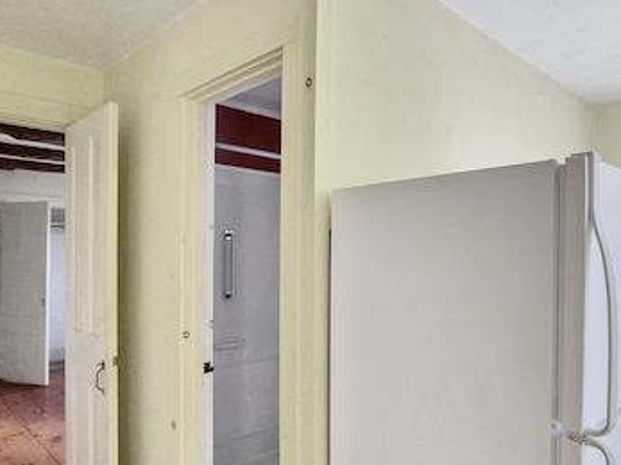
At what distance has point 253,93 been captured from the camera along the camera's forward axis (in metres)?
2.89

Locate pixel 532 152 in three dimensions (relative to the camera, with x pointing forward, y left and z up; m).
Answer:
(2.34, -1.17, 0.41)

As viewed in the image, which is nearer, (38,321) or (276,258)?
(276,258)

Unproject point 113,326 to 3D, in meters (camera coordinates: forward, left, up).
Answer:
(2.22, 0.85, -0.43)

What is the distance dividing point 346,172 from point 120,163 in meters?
1.49

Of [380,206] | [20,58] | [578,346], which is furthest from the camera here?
[20,58]

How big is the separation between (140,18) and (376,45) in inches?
42.8

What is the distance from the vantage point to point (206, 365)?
2027 mm

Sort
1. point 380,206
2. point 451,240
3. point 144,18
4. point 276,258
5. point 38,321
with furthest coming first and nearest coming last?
point 38,321
point 276,258
point 144,18
point 380,206
point 451,240

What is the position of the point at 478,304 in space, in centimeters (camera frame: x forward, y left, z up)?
(98, -38, -16)

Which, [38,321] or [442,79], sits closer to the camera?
[442,79]

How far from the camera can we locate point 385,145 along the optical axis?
1.57 meters

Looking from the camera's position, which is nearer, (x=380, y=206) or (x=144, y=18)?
(x=380, y=206)

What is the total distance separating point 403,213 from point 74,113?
2.15 meters

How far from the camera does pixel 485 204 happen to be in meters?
0.99

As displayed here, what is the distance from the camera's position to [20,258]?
5855mm

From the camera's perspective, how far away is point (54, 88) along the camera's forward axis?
266 centimetres

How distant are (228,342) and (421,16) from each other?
212 cm

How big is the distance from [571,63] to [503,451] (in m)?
2.18

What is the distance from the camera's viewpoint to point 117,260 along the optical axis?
233 centimetres

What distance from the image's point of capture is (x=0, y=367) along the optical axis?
5852 millimetres

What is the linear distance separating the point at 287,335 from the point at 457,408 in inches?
23.8

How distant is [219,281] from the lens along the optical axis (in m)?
2.98
